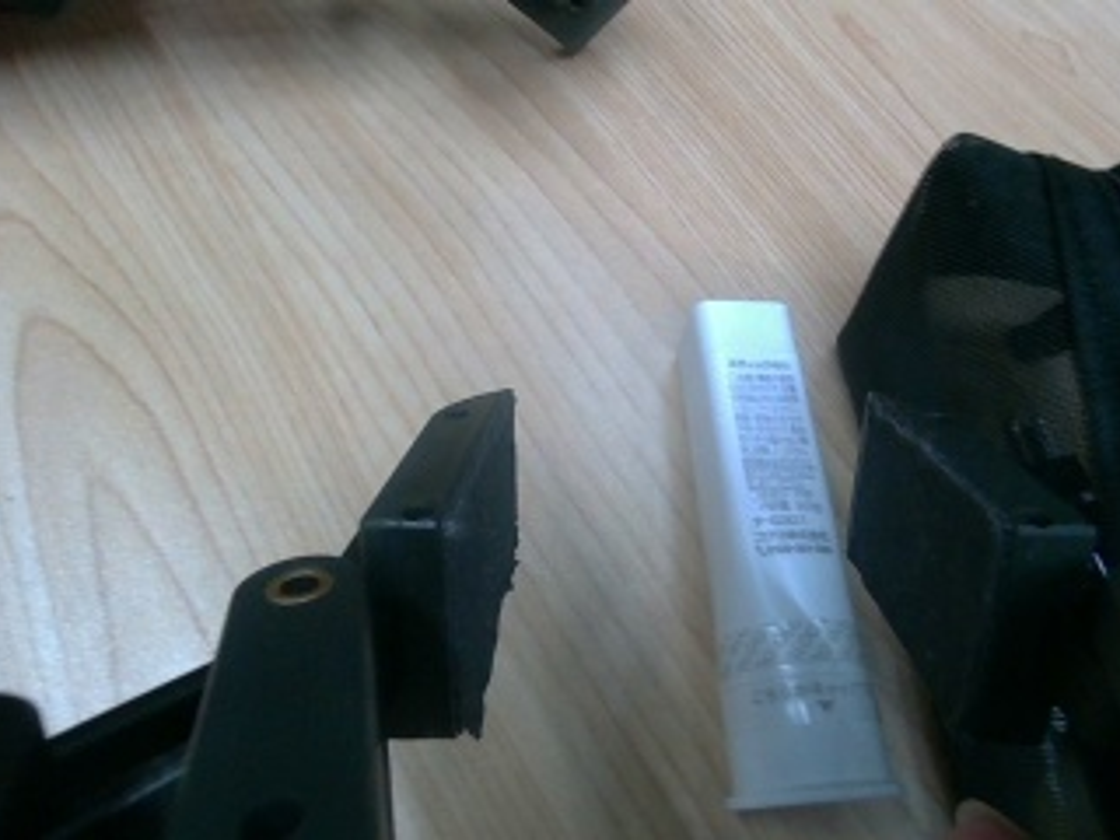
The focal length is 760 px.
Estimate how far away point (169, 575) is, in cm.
12.9
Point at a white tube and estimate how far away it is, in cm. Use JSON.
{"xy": [806, 747], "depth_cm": 10.8}
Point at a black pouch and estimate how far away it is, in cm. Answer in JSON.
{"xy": [1100, 334], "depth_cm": 9.6}
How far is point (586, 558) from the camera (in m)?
0.14
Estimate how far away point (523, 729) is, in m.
0.13
